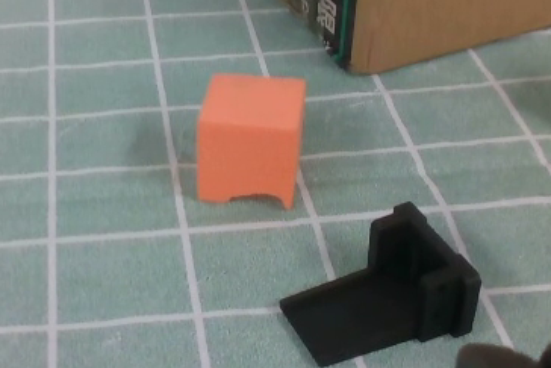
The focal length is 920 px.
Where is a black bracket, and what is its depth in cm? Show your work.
Position in the image: (383, 283)
Endpoints: (318, 365), (452, 249)
Size in the image = √((452 - 318)² + (365 - 249)²) = 177 px
Real size ≈ 5.5 cm
Depth = focal length · real size / size in the image = 920 · 5.5 / 177 = 28.6 cm
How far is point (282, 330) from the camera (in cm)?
29.9
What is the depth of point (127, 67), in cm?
42.4
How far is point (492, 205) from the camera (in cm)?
34.4
